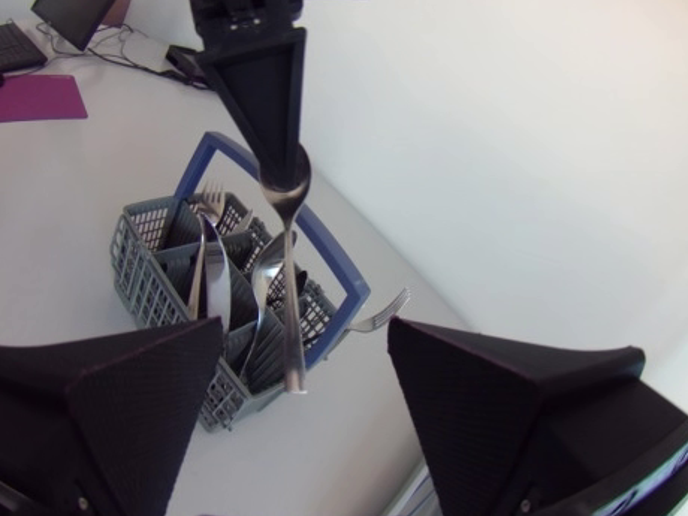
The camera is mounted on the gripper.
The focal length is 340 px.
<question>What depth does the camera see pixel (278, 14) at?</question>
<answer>10.4 centimetres</answer>
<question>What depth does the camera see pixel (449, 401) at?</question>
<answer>7.5 centimetres</answer>
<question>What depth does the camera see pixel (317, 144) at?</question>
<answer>89.9 centimetres</answer>
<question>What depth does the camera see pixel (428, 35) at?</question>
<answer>67.2 centimetres</answer>
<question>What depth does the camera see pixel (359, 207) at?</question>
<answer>87.4 centimetres</answer>
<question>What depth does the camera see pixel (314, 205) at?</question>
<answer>75.7 centimetres</answer>
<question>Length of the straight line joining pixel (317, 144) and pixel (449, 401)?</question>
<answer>89.9 centimetres</answer>
